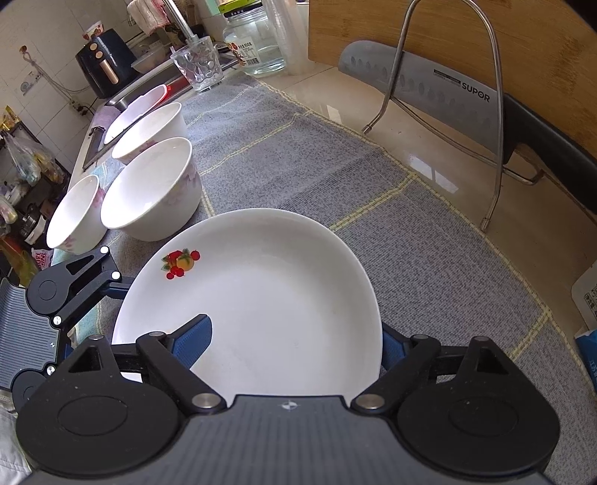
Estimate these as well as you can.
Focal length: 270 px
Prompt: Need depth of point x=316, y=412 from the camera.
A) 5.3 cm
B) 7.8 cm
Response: A) 5.3 cm

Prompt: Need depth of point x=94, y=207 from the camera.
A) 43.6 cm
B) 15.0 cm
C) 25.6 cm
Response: C) 25.6 cm

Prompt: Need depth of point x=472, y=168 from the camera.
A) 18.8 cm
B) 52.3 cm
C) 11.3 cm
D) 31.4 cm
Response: A) 18.8 cm

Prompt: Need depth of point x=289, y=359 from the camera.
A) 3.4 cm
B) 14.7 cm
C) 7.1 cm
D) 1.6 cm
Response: B) 14.7 cm

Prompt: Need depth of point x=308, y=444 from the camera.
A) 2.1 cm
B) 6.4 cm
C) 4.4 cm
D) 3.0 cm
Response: C) 4.4 cm

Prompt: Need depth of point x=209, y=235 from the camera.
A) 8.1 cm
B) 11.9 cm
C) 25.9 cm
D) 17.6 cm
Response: D) 17.6 cm

